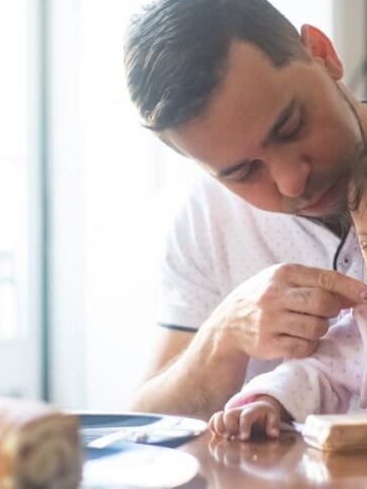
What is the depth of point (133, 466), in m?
0.89
